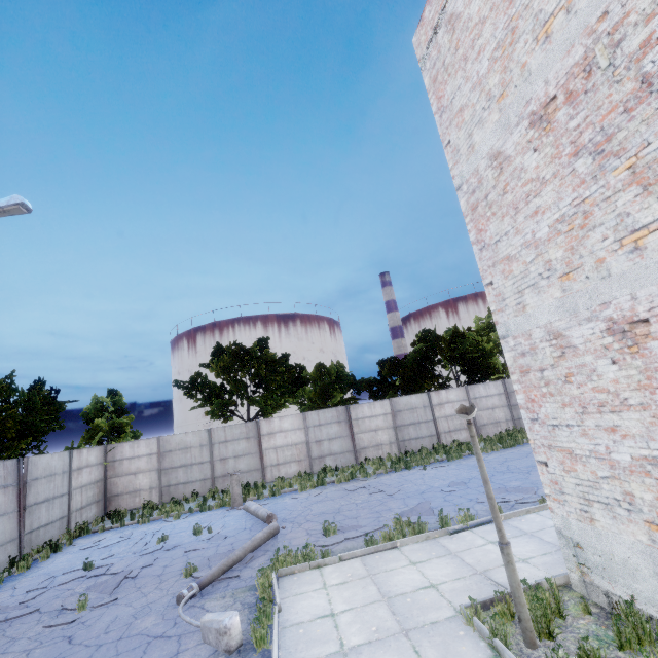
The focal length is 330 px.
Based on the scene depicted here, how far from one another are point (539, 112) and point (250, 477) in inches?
814

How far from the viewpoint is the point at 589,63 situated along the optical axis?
4.37 m

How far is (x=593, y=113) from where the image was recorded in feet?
14.4

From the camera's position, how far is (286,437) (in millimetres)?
20625

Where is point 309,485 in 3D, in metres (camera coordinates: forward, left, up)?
(16.34, 0.94, -7.79)

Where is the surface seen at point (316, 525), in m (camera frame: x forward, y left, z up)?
(10.91, 0.43, -6.53)

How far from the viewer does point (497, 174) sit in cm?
622

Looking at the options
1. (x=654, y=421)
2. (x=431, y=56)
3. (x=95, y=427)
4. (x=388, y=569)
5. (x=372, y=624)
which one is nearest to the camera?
(x=654, y=421)

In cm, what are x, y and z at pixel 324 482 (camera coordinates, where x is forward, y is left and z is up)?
(1666, 23, -778)

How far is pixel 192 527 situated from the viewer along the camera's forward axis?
13.0 meters

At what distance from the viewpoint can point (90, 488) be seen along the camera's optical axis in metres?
17.1

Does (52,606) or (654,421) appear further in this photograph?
(52,606)

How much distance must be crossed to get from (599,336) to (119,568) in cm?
1350

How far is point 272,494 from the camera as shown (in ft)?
52.7

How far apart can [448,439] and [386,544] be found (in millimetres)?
15485

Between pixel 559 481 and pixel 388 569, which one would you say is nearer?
pixel 559 481

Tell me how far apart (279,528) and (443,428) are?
48.8ft

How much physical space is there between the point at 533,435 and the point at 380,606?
421cm

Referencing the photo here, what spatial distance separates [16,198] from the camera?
28.1ft

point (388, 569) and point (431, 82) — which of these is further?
point (431, 82)

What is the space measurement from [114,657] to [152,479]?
48.7 feet

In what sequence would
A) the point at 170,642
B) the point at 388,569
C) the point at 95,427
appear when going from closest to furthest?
1. the point at 170,642
2. the point at 388,569
3. the point at 95,427

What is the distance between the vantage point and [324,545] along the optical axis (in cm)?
840
